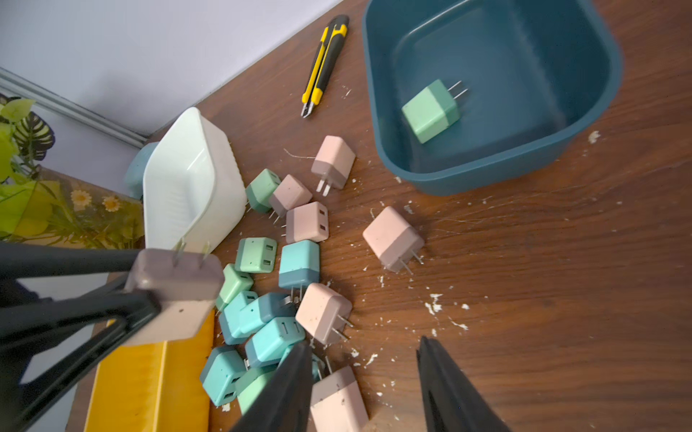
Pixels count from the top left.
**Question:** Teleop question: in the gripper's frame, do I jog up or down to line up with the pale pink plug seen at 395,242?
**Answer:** Shift down.

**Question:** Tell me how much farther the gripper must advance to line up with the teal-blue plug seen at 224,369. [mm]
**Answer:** It's 117 mm.

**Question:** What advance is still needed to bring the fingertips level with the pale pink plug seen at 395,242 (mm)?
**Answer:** Around 133 mm to go.

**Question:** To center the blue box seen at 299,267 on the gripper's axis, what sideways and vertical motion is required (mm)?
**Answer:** Move the gripper 66 mm to the left and 84 mm down.

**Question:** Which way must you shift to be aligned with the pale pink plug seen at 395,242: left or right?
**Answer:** The answer is right.

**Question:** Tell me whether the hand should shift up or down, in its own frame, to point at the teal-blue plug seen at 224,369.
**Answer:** It's down in the gripper's frame.

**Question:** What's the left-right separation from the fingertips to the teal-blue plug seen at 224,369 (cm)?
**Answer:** Just about 15.8 cm to the left.

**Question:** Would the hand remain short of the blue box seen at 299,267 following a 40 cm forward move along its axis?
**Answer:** Nope.

